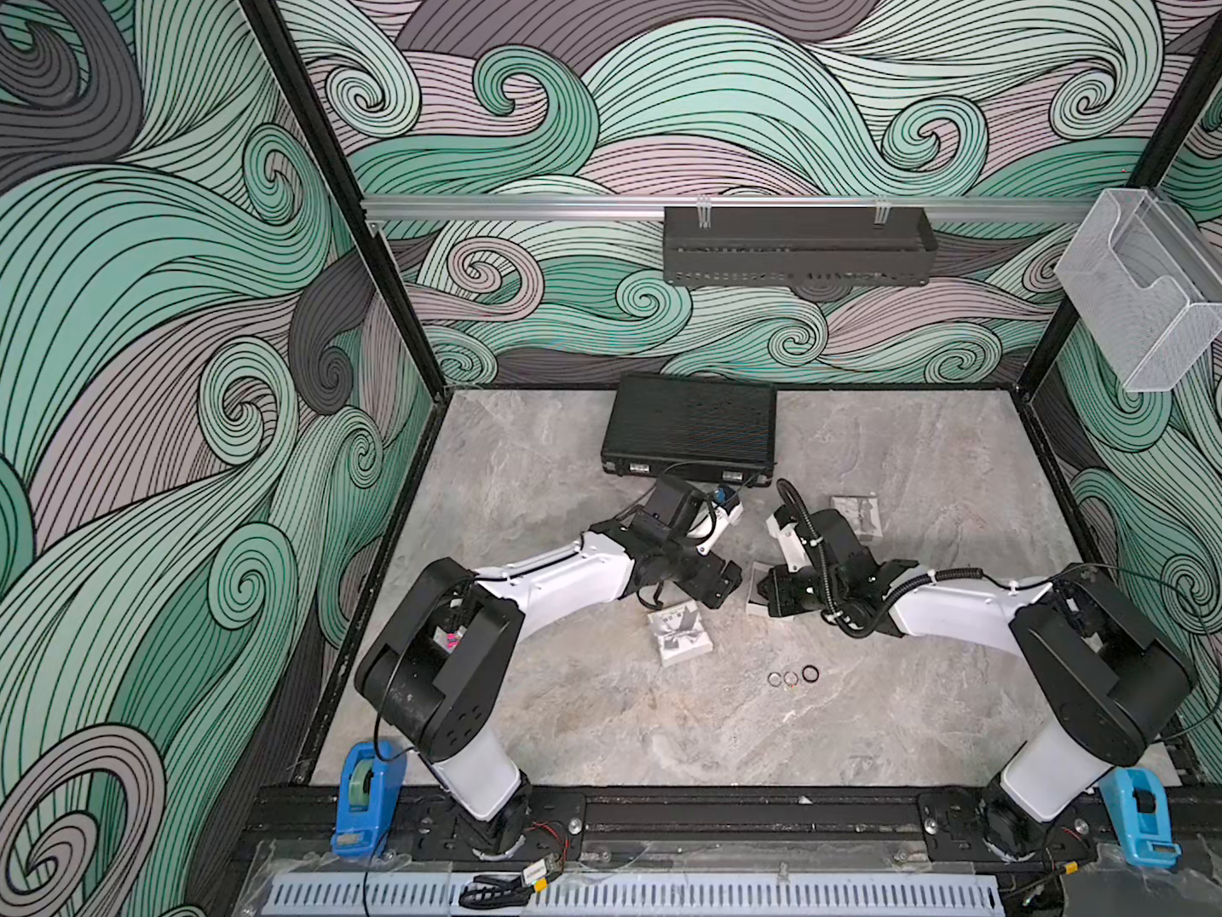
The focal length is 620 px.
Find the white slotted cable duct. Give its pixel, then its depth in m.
(942, 892), 0.712 m
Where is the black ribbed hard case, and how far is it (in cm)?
(726, 413), 111.0 cm
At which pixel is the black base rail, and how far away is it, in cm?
(953, 827), 74.1 cm
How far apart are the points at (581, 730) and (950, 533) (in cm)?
64.6
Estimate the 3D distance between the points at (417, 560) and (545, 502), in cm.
21.9
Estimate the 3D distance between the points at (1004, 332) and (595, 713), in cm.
99.3
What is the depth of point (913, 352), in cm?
122.6
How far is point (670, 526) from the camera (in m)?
0.73
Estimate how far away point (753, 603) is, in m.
0.91
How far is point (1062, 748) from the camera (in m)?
0.55
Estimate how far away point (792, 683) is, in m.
0.87
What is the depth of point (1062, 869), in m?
0.71
